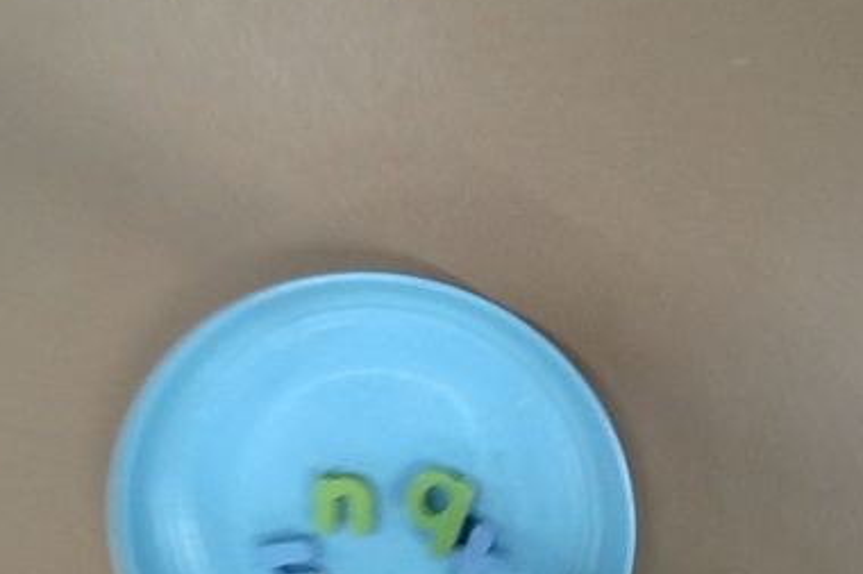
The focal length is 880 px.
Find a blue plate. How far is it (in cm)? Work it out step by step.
Position in the image: (382, 377)
Opposite edges: (112, 520), (634, 520)
Size in the image = 634 − 112 = 522 px
Actual size ≈ 19.9 cm
Distance = focal length × actual size ÷ size in the image = 880 × 19.9 ÷ 522 = 33.5 cm
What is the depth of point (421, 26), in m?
0.319
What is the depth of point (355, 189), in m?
0.333
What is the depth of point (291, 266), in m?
0.341
